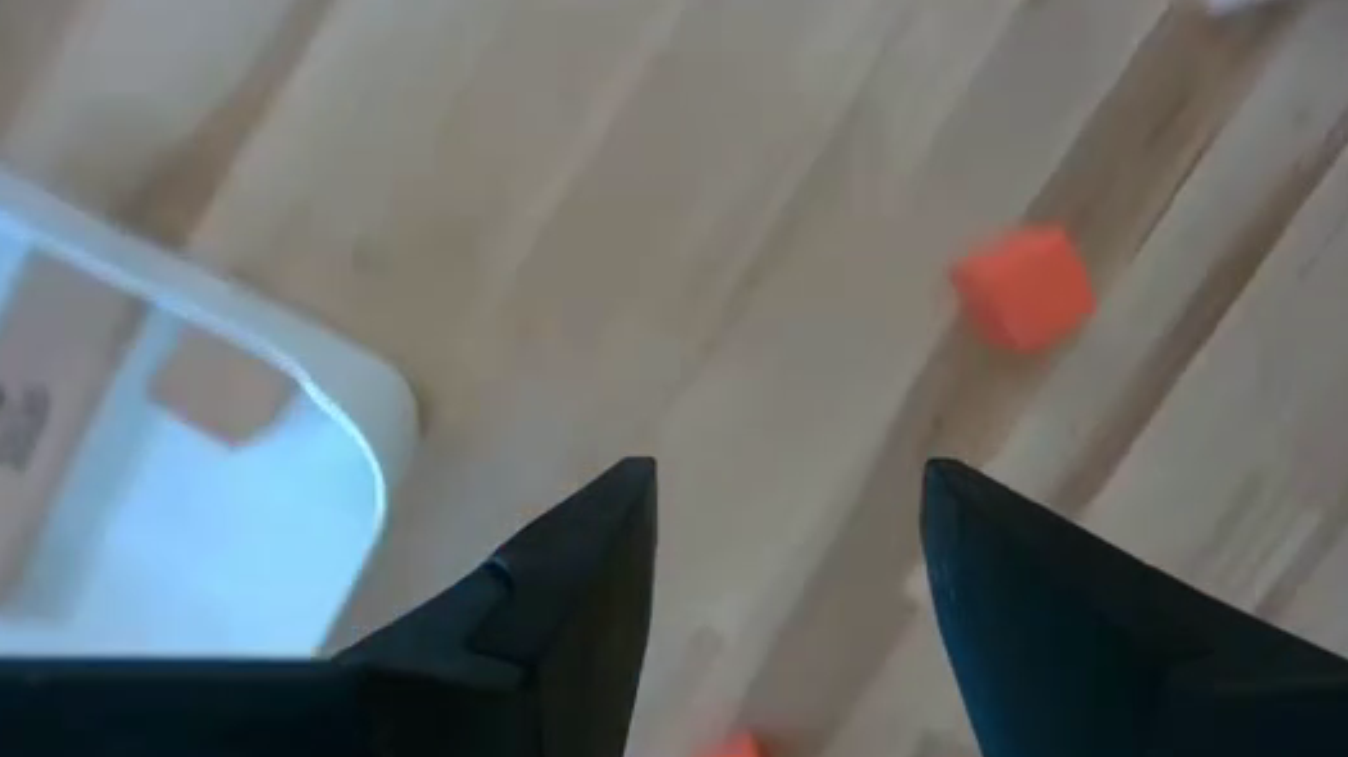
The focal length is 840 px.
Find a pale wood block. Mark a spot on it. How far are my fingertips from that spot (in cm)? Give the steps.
Where the fingertips would meet: pixel (804, 502), depth: about 11.0 cm
Pale wood block: pixel (222, 388), depth: about 24.0 cm
Ahead = object depth - fingertip depth = 24.0 - 11.0 = 13.0 cm
Right of the fingertips: about -15.7 cm
Down from the fingertips: about -1.0 cm
Straight-line distance = sqrt(ahead^2 + right^2 + down^2) = sqrt(13.0^2 + (-15.7)^2 + (-1.0)^2) = 20.4 cm
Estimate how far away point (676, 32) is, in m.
0.264
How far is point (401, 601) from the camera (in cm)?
28.3
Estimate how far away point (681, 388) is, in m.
0.283
